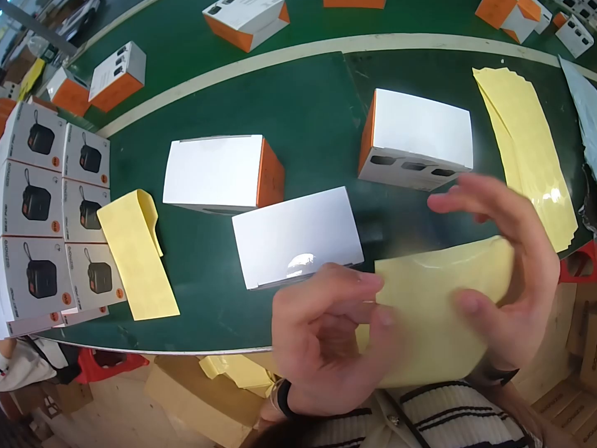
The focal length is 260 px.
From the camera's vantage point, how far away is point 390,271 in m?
0.11

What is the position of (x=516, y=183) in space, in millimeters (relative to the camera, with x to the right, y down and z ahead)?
(330, -63, 279)

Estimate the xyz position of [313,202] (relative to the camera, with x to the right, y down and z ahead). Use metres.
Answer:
(0.011, -0.017, 0.197)

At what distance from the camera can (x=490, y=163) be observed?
29.3 cm

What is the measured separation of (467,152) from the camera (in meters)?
0.19

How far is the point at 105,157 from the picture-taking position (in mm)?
352

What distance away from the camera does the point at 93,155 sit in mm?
328

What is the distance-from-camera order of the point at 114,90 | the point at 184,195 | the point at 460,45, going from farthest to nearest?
the point at 114,90, the point at 460,45, the point at 184,195

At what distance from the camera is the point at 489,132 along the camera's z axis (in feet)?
0.96

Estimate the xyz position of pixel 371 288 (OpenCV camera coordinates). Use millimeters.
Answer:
(30, 26, 99)

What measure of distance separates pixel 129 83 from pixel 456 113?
0.51m

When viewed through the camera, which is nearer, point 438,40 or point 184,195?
point 184,195

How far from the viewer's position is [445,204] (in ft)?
0.45

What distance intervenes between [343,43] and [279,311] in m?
0.40

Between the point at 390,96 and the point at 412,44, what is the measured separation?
9.45 inches

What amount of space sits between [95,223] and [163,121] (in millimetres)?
198

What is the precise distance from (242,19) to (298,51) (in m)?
0.10

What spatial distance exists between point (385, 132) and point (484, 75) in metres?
0.31

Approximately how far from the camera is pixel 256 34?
0.32m

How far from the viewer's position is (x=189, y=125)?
344mm

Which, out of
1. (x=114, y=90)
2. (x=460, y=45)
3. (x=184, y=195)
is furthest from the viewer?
(x=114, y=90)

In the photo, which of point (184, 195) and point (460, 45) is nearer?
point (184, 195)

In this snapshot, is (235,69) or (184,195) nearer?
(184,195)
